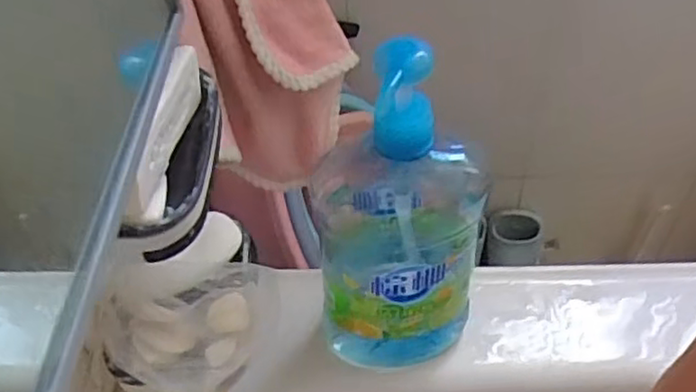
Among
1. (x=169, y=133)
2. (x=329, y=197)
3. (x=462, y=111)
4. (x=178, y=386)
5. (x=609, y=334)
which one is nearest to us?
(x=169, y=133)

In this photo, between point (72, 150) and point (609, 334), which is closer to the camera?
point (609, 334)

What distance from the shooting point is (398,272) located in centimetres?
44.9

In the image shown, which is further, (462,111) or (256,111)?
(462,111)

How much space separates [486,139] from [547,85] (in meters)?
0.14

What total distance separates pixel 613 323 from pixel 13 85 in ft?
3.41

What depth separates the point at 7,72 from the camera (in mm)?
1151

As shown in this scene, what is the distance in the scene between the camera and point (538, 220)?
1.26 m

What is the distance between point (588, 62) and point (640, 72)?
0.08 metres

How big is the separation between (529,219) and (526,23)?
39.5 cm

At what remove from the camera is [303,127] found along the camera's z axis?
590mm

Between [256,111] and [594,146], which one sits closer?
[256,111]

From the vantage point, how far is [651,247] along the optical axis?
1285 mm

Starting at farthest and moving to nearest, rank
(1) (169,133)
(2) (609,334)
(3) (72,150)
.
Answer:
(3) (72,150)
(2) (609,334)
(1) (169,133)

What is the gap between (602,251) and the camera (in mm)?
1299

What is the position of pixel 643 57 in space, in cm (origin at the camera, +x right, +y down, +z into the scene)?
(45.2, -21.2, 105.2)

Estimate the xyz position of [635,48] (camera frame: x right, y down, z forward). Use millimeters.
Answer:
(435, -223, 1040)

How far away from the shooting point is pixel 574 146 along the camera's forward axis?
1.17 meters

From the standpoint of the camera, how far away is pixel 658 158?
1.18 meters

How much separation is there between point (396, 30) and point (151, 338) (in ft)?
2.28

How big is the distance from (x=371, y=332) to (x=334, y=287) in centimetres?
4.4

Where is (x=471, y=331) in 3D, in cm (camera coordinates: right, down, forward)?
(10.1, 11.1, 56.5)

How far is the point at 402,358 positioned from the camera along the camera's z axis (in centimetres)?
53.8
